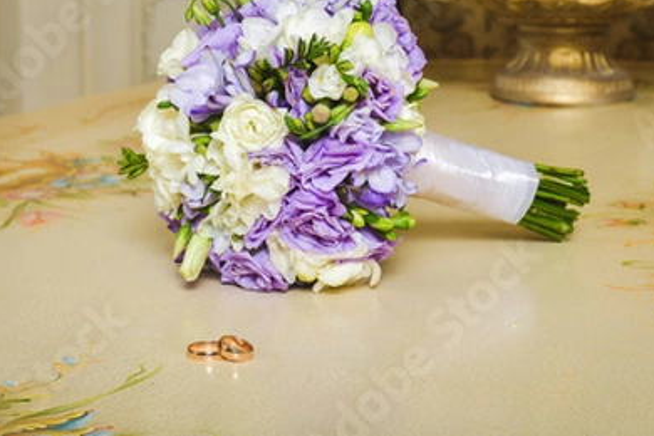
Looking at the white satin ribbon wrap, how wide is it? A rough figure will do. Don't use digits. -> Four centimetres
What's the end-to-end length of the pair of gold rings? A rough figure will do. Don't use digits. -> Four centimetres
